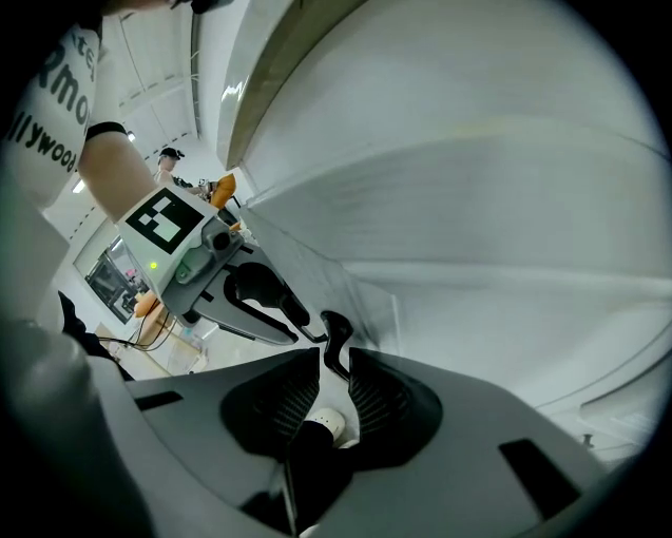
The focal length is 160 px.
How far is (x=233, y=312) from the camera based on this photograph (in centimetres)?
13.0

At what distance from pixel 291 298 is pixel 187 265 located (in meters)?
0.110

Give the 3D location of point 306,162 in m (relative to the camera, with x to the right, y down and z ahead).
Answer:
(-0.031, -0.114, 0.152)

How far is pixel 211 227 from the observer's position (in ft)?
0.425

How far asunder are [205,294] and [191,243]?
5.1cm

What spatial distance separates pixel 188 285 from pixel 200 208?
78 millimetres

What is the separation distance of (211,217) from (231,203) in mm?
3712

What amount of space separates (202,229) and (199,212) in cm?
2.0

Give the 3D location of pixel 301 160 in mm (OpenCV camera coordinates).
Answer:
(-38, -120, 156)

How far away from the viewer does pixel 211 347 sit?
0.970 meters

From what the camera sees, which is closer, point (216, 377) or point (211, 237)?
point (216, 377)

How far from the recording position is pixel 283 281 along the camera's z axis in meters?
0.174

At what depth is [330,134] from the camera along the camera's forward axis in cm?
11.0

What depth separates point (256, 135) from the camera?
0.182 meters

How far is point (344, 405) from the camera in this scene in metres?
0.481

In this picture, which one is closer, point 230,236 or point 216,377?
point 216,377

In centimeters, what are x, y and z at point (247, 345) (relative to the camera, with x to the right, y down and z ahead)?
(-56.4, 48.7, 88.3)

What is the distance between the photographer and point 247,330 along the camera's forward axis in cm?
12.9

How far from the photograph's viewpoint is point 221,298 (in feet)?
0.431

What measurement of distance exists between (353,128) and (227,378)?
168mm
